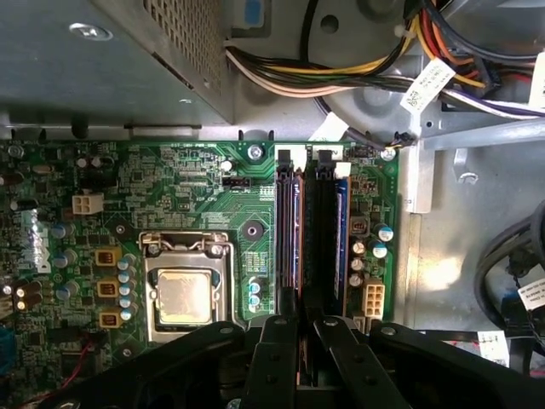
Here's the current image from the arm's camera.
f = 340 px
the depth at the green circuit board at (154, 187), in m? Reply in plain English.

Close to 0.187 meters.

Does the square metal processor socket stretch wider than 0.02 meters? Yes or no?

Yes.

